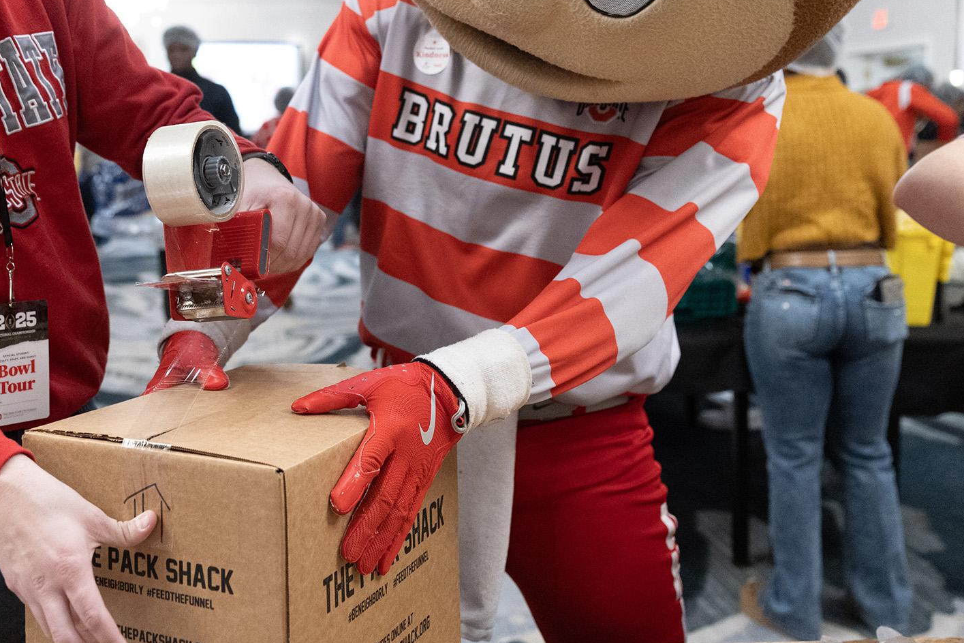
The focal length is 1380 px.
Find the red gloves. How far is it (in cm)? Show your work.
Location: (389, 455)
Edges: (365, 573), (407, 363)
Size in pixels = √((407 − 365)² + (573 − 363)²) = 214 px
Actual size ≈ 17.1 cm
Distance = focal length × actual size ÷ size in pixels = 1380 × 17.1 ÷ 214 = 110.3 cm
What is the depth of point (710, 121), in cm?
133.3
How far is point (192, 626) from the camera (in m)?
1.038
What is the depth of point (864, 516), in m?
2.864
